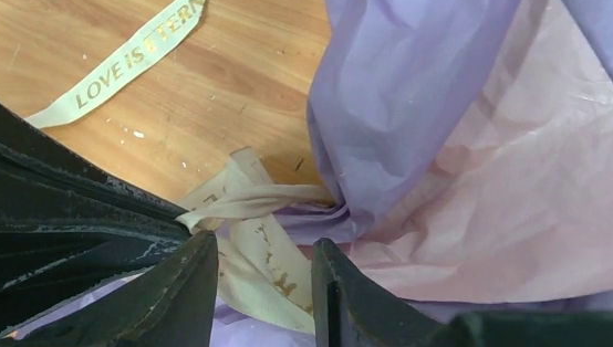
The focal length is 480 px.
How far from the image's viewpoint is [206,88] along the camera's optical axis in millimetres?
259

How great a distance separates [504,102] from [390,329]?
103 millimetres

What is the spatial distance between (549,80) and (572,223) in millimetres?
43

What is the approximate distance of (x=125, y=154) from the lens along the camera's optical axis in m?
0.278

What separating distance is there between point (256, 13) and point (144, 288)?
0.188 m

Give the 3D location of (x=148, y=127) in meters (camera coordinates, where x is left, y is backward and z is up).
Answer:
(0.092, -0.272, 0.027)

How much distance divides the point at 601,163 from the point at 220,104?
0.179 metres

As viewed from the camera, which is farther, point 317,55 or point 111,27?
point 111,27

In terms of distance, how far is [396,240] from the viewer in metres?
0.165

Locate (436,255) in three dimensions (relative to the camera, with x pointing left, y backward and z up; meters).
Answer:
(-0.042, -0.155, -0.027)

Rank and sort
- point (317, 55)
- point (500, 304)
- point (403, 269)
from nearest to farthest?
point (500, 304), point (403, 269), point (317, 55)

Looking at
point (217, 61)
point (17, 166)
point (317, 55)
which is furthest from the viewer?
point (217, 61)

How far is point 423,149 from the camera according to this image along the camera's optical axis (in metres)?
0.144

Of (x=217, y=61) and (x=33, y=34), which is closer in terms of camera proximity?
(x=217, y=61)

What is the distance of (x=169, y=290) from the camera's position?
0.312ft

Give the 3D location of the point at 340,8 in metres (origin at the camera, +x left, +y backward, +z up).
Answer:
(-0.011, -0.154, 0.053)

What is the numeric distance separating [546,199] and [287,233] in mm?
83

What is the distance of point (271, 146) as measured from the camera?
240 mm

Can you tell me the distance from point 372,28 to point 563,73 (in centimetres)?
5.7

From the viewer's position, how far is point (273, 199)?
0.168m

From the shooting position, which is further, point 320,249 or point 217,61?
point 217,61

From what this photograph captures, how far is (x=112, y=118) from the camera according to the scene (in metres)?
0.284

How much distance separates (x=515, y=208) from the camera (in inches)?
5.75
